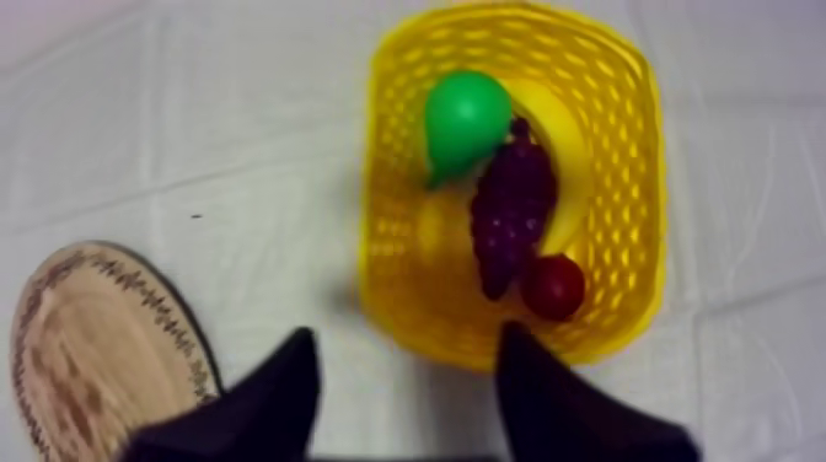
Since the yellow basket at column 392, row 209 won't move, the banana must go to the left in the image to meet it.
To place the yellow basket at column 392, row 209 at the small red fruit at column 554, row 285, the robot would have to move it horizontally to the right in the image.
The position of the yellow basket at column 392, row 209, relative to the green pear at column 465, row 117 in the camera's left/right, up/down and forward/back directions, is 46 millimeters left, 60 millimeters down and 1 millimeter back.
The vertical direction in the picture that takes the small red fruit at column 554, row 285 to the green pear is up.
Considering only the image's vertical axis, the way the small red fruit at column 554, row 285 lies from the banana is down.
